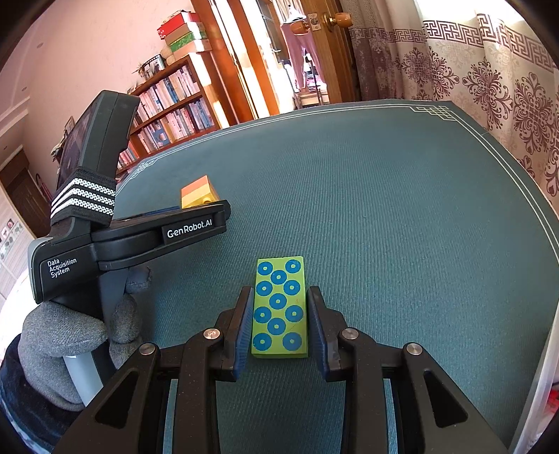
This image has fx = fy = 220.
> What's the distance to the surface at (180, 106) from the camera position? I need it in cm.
117.2 centimetres.
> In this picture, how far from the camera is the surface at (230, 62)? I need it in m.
1.066 metres.
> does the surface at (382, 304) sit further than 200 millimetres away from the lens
No.
